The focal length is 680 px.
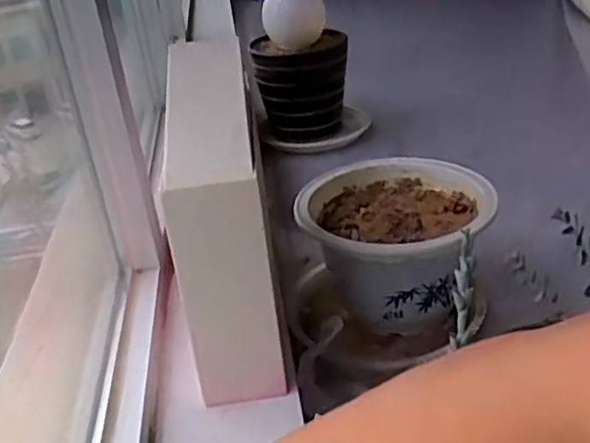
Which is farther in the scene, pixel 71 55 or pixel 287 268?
pixel 287 268

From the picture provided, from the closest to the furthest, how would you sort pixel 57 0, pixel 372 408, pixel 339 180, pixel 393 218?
pixel 372 408
pixel 57 0
pixel 393 218
pixel 339 180

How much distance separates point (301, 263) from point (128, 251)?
357mm

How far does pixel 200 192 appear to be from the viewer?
0.543 m

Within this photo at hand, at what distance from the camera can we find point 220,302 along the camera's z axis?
59.7 centimetres

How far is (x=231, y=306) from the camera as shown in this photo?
0.599 m

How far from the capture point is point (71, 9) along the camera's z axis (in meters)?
0.689

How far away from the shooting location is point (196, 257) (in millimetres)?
578

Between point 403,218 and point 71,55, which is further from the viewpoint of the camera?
point 403,218

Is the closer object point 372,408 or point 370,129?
point 372,408

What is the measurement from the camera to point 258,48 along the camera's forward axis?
5.701 feet

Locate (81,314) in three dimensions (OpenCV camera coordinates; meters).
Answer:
(-0.254, 0.111, 0.820)

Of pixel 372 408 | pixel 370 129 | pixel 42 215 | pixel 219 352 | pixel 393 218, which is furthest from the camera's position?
pixel 370 129

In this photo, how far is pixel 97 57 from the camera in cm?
71.0

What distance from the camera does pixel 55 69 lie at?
71.1 centimetres

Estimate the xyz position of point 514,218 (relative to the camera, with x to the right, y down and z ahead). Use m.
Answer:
(0.459, -0.006, 1.408)

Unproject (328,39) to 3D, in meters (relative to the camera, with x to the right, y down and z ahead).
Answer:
(0.084, -0.450, 1.681)

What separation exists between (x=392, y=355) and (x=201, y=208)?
0.405 m

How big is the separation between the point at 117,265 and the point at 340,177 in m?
0.381

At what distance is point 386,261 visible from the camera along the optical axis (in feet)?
2.667

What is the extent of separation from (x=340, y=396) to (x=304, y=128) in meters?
1.017

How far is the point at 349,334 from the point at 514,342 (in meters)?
0.682
